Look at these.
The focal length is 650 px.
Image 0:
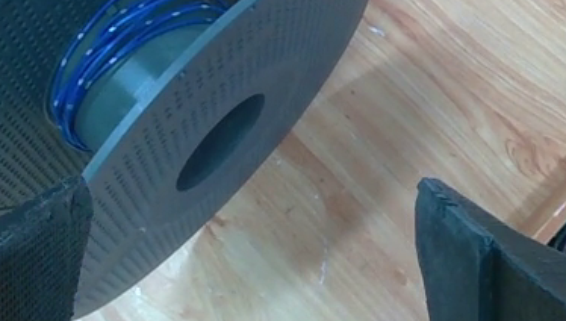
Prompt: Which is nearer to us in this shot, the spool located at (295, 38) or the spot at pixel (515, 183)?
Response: spool located at (295, 38)

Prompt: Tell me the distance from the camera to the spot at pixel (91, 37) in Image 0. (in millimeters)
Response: 249

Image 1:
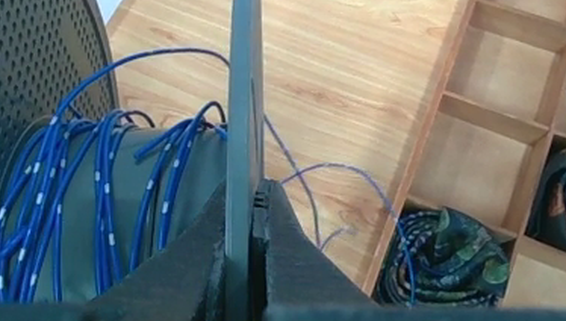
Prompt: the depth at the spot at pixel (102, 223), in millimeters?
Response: 156

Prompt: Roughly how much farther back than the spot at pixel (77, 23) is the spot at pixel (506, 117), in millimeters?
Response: 292

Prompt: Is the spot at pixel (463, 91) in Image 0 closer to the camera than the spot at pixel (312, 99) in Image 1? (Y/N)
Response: Y.

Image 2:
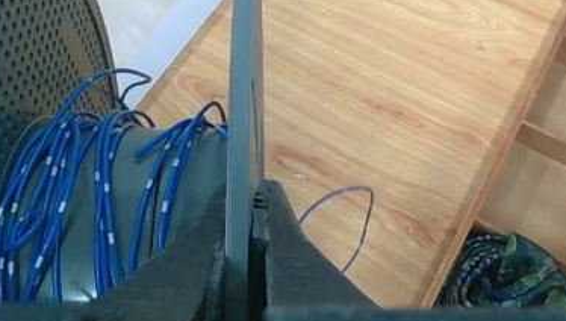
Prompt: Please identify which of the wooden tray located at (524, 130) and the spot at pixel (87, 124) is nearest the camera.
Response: spot at pixel (87, 124)

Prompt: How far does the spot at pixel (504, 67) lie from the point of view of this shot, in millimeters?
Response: 565

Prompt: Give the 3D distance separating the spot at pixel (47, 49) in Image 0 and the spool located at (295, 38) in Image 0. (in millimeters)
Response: 93

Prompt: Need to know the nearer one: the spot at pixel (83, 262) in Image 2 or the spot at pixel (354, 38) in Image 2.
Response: spot at pixel (83, 262) in Image 2

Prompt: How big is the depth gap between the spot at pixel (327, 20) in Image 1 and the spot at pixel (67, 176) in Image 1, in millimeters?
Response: 406

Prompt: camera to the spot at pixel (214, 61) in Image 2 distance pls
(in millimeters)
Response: 609

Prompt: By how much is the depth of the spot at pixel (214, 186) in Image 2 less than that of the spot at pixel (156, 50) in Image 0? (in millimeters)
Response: 92

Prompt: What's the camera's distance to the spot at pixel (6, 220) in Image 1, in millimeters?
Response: 154

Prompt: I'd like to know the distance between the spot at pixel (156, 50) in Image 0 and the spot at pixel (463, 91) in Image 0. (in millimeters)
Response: 202

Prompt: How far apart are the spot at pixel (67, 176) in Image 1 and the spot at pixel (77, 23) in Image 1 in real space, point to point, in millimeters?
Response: 56

